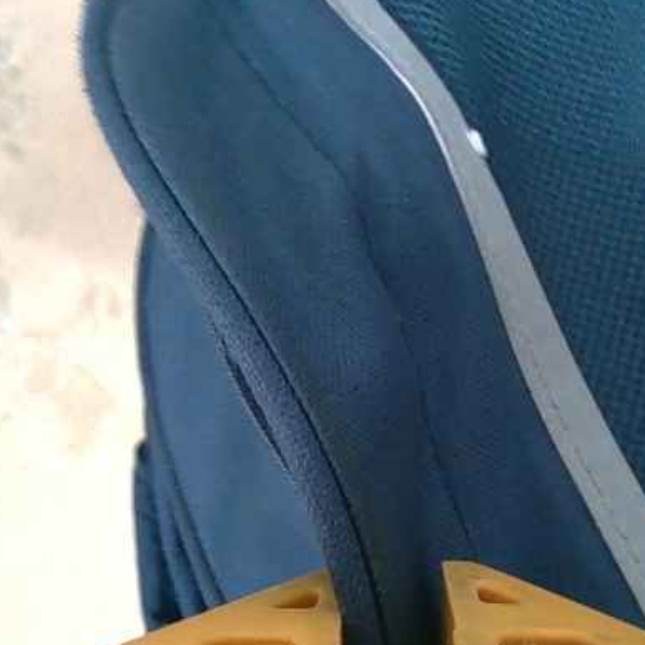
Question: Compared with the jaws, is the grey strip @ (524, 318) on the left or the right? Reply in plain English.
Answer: Right for the grey strip @ (524, 318).

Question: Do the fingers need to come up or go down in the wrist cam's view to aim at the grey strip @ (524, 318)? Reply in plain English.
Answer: That's a move up.

